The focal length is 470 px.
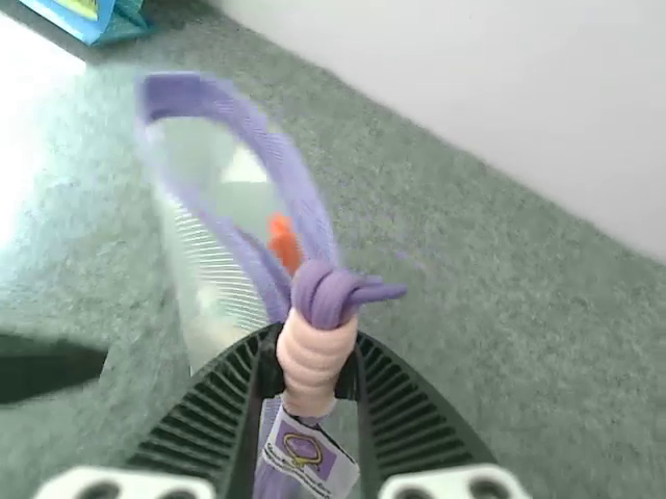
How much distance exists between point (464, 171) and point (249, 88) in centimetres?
24.2

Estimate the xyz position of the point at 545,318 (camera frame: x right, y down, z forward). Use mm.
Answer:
(171, 58, 398)

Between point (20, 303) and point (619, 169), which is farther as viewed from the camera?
point (619, 169)

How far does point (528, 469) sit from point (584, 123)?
0.293 m

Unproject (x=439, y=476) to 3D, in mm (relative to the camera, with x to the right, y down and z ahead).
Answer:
(16, 37, 76)

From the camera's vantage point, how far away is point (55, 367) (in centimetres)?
20.5

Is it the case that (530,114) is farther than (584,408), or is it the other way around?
(530,114)

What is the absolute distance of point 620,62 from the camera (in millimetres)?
373

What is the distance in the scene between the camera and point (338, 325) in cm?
11.0

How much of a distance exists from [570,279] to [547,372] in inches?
3.97

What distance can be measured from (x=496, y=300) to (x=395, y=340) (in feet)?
0.330

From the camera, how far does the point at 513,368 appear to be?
0.366 meters

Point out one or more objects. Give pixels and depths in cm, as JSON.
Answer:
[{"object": "purple knot", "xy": [328, 292], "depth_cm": 10.5}]

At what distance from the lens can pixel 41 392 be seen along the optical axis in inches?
8.11

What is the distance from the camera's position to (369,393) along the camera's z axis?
0.101m

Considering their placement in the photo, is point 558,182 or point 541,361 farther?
point 558,182

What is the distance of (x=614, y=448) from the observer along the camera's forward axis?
0.344m

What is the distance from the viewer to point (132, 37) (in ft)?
1.676
